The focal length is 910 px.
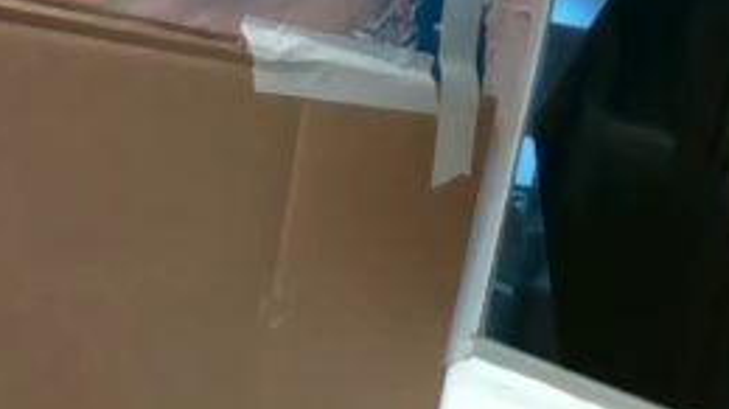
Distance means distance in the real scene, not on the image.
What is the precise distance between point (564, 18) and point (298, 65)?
31.3 centimetres

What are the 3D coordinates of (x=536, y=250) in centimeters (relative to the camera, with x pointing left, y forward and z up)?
(-16.4, 86.4, -4.3)

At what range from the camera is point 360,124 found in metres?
0.712

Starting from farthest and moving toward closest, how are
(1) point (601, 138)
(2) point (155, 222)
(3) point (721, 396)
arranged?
(1) point (601, 138), (3) point (721, 396), (2) point (155, 222)

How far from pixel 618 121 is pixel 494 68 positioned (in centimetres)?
12.0

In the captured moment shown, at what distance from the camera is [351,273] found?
2.436 feet

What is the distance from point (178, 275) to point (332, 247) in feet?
0.440

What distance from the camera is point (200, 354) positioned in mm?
653

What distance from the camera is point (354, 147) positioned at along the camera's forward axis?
0.716 metres

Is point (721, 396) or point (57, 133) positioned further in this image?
point (721, 396)

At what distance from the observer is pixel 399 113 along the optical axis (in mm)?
739

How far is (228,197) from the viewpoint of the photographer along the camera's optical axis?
25.31 inches

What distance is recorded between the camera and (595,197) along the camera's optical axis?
82.4 centimetres

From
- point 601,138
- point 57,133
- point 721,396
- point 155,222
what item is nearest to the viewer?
point 57,133

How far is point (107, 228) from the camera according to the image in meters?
0.585

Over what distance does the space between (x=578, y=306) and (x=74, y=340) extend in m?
0.440

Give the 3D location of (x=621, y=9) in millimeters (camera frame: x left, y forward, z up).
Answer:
(-230, 816, 176)

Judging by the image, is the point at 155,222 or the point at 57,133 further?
the point at 155,222

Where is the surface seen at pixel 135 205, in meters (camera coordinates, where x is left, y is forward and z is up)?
(0.133, 0.596, -0.003)

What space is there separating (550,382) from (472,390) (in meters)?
0.078

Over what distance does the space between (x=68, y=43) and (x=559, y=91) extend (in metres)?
0.456

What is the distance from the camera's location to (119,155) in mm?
580

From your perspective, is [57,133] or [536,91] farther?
[536,91]
